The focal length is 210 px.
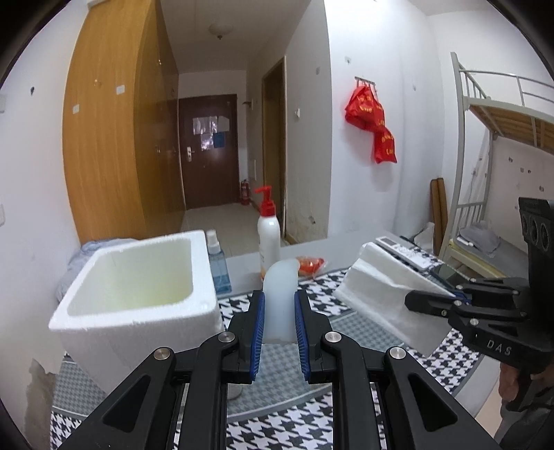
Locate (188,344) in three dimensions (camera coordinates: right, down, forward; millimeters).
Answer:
(-73, 85, 148)

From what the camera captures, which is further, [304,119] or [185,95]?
[185,95]

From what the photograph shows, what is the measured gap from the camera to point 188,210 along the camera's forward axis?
3.55 metres

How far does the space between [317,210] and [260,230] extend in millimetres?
1341

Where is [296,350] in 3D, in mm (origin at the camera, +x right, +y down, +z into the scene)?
(26, 162, 285)

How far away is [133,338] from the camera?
12.6 cm

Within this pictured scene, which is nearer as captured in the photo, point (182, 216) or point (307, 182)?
point (307, 182)

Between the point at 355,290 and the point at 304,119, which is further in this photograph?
the point at 304,119

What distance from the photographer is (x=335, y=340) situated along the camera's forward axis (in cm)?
7.6

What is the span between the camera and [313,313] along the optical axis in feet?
0.32

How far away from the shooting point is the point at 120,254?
240mm

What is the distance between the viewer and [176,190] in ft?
8.79

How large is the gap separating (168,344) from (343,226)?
1577 mm

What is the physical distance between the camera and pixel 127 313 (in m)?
0.13

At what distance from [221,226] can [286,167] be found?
1.24 meters

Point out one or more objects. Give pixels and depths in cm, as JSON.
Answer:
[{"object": "open white foam box", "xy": [139, 294], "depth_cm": 26.6}]

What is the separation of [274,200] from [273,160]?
56.0 cm

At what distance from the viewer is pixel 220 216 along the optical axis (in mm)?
3203
